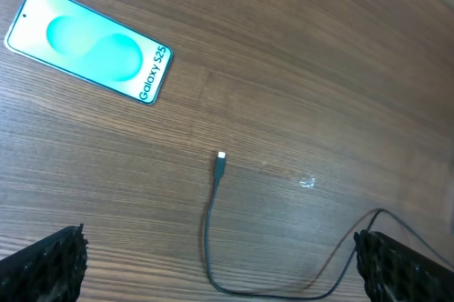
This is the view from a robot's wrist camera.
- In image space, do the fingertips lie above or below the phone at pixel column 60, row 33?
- In the 2D image, the fingertips are below the phone at pixel column 60, row 33.
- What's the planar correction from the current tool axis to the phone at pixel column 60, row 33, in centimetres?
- You'd move 16.8 cm to the left and 3.8 cm up.
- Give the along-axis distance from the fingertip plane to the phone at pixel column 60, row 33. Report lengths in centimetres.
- 23.9 cm or so.
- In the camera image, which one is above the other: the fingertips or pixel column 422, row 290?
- The fingertips appear above pixel column 422, row 290 in the camera image.
